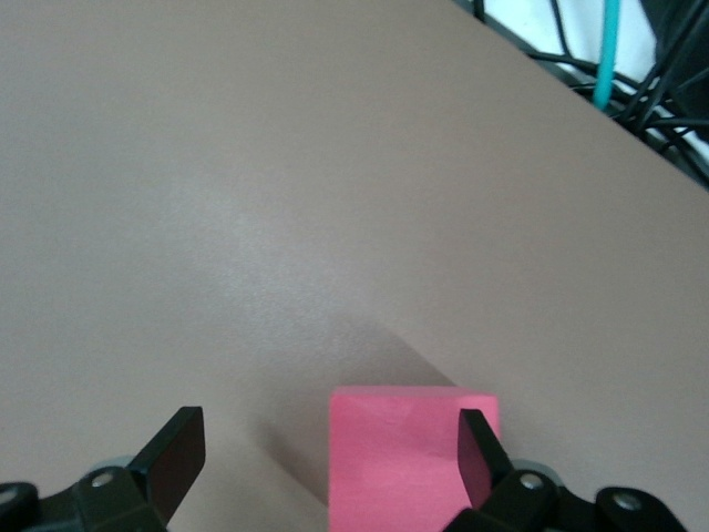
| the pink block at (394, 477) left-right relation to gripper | Right. |
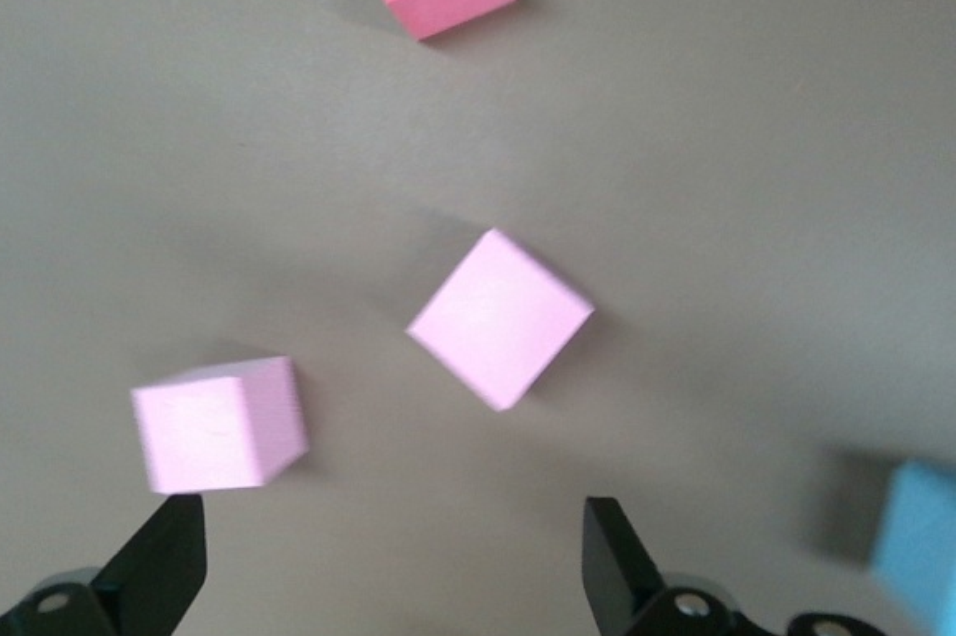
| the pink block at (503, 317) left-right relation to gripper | Right. |
